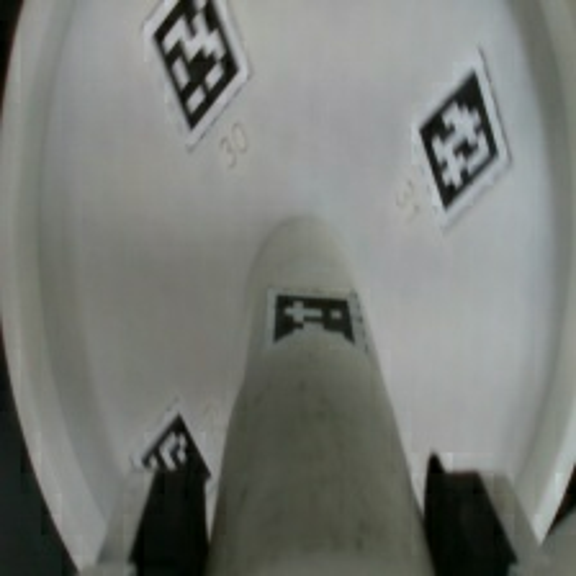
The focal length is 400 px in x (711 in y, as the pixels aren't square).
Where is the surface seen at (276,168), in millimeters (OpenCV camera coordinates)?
(-5, -22, 140)

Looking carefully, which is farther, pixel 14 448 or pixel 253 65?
pixel 14 448

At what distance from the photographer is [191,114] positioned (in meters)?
0.14

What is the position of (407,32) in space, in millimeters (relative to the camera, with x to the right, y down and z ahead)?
(37, -46, 131)

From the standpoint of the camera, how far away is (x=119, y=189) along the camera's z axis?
0.14 m

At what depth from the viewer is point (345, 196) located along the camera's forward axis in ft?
0.47

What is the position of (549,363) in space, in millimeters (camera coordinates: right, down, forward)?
(98, 17, 155)

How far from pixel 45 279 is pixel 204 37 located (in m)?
0.08

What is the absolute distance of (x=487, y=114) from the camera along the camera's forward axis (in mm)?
137

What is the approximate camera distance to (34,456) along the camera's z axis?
0.15 meters

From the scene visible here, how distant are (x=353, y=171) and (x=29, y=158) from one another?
0.365 ft

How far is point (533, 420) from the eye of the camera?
0.526 ft

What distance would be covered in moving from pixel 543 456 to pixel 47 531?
204 millimetres

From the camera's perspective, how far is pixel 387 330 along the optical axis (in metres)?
0.15

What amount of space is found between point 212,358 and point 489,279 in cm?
10.4

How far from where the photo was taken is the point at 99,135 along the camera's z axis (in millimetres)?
138

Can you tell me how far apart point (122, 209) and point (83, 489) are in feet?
0.21

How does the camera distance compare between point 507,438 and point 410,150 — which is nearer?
point 410,150

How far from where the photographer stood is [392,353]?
155 millimetres

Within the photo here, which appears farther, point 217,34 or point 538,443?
point 538,443
